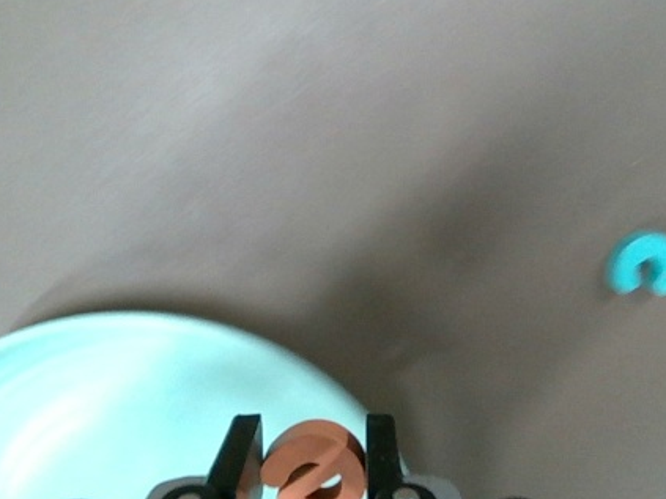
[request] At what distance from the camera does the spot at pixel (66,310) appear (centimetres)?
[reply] 22.0 cm
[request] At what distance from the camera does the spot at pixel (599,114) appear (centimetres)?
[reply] 20.9 cm
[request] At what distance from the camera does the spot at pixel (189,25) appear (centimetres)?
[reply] 20.1 cm
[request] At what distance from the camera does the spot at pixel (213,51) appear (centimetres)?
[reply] 20.2 cm
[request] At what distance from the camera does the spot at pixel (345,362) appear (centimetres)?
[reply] 22.6 cm
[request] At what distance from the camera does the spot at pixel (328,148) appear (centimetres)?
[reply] 21.0 cm
